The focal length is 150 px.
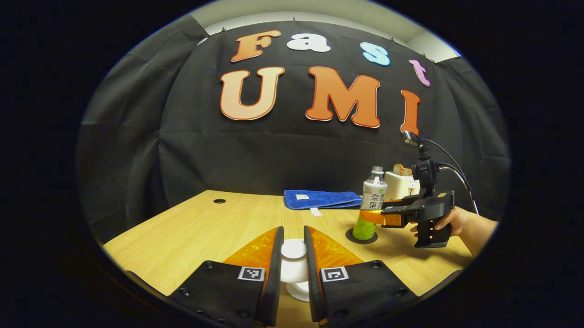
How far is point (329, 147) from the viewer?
609mm

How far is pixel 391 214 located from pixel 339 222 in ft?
0.766

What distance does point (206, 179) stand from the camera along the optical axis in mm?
627

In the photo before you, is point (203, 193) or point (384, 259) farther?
point (203, 193)

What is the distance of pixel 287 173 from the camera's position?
63.1 cm

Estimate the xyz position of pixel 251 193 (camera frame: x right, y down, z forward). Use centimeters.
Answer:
(-19.1, 14.7, 65.5)

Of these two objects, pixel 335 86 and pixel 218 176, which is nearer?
pixel 335 86

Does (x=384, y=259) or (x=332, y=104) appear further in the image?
(x=332, y=104)

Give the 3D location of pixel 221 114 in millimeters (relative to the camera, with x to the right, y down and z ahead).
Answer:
(-321, -269, 573)

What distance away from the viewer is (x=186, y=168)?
589mm

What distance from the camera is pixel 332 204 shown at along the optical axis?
0.528m

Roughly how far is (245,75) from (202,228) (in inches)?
28.58

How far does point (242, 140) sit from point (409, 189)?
28.37 inches

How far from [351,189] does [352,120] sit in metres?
0.362

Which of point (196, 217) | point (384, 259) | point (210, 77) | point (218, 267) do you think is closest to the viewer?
point (218, 267)

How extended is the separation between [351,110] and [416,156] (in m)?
0.408

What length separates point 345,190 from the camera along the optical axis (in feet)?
2.149

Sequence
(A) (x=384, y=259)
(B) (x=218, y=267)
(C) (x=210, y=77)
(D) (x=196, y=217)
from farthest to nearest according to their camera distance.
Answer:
(C) (x=210, y=77) → (D) (x=196, y=217) → (A) (x=384, y=259) → (B) (x=218, y=267)

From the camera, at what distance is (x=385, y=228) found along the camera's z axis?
336 millimetres

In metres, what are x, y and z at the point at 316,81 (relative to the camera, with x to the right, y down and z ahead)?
(0.107, -0.427, 0.541)

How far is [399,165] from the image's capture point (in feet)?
1.639

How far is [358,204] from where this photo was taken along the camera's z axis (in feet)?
1.658

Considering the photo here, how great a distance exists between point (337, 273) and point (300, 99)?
64.0cm
